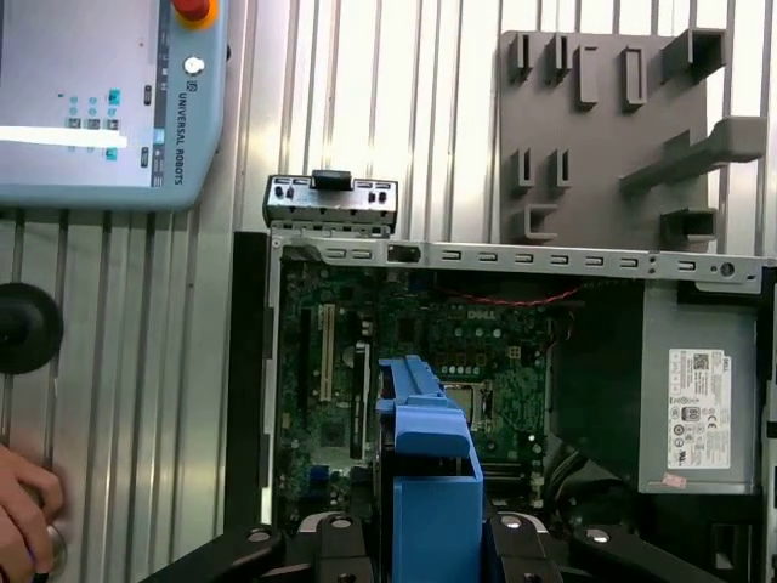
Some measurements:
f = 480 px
The longest measurement of the white sticker @ (699, 373) is around 76 mm.
Comparing the motherboard @ (346, 316) and the white sticker @ (699, 373), the more distant object is the motherboard.
Width-wise, the white sticker @ (699, 373) comes in at 42 mm.
